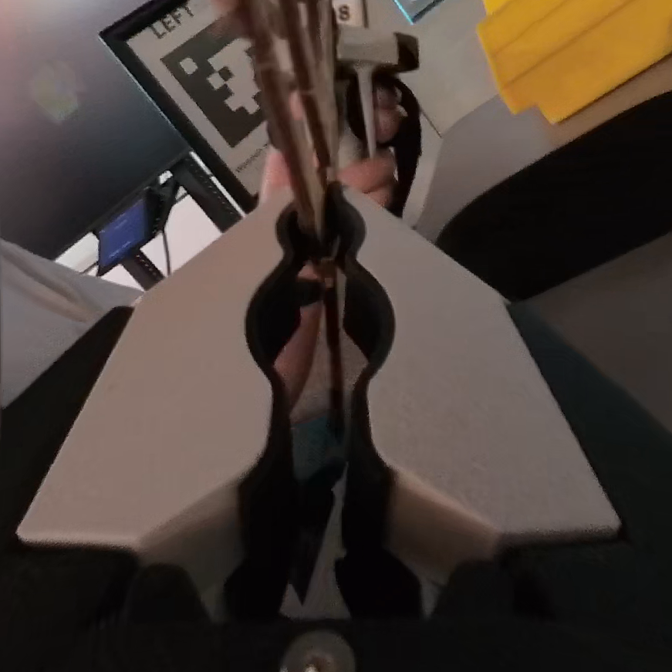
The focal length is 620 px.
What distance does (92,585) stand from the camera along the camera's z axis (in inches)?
2.55

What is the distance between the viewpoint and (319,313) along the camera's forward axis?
1.345ft

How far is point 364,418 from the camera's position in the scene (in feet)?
0.26

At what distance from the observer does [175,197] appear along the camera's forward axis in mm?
1730

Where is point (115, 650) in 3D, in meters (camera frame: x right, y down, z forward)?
(-0.018, 0.025, 0.056)

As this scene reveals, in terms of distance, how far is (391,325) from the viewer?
93 millimetres

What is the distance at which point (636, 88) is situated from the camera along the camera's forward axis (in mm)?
420

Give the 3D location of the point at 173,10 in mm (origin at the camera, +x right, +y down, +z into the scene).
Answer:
(-221, -449, 778)

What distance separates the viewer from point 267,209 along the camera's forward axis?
117 millimetres

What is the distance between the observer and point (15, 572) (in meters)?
0.07

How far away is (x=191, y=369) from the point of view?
86 millimetres
